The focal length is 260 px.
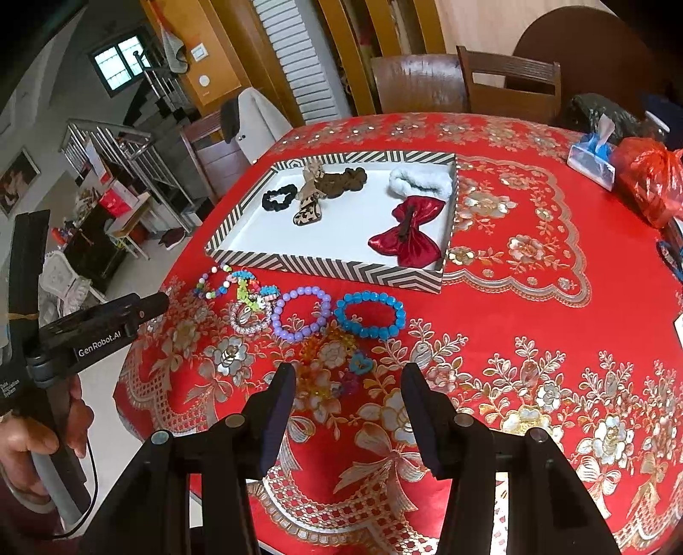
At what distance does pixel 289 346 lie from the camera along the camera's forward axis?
10.44 inches

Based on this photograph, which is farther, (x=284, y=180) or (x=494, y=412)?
(x=284, y=180)

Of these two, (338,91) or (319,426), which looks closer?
(319,426)

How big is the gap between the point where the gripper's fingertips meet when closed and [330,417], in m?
0.109

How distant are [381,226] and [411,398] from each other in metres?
0.258

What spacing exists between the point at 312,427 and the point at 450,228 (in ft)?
0.782

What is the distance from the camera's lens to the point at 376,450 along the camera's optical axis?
7.52 inches

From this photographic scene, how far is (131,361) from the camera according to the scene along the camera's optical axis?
32.9cm

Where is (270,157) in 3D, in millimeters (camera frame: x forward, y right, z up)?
(566, -184, 363)

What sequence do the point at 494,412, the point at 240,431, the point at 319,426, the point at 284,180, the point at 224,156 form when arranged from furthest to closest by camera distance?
1. the point at 224,156
2. the point at 284,180
3. the point at 319,426
4. the point at 494,412
5. the point at 240,431

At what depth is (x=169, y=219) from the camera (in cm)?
207.9

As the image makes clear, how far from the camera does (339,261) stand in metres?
0.256

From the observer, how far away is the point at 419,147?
0.414 m

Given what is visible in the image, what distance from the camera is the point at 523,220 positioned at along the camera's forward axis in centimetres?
26.9

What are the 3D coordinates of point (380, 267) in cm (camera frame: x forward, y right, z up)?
(24.3, 3.3, 3.3)

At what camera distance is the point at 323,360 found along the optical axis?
0.247 m

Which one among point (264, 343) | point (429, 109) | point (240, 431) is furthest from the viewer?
point (429, 109)

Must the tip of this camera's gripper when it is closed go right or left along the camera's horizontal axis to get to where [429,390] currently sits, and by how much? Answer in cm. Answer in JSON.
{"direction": "right", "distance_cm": 3.1}

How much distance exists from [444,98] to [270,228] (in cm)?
88.6

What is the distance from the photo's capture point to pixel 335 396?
0.226 metres

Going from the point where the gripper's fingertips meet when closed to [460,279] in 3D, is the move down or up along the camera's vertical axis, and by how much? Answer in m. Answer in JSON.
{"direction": "up", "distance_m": 0.061}

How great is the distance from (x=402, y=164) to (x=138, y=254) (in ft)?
10.152

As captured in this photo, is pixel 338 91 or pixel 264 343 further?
pixel 338 91

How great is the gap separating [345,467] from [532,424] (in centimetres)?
16.3

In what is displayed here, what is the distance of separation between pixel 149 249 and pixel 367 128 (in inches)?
108.26

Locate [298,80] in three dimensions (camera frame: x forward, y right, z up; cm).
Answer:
(85.6, -20.7, 99.7)

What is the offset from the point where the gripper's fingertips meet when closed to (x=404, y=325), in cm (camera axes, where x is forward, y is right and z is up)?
(11.1, 5.5, 1.6)
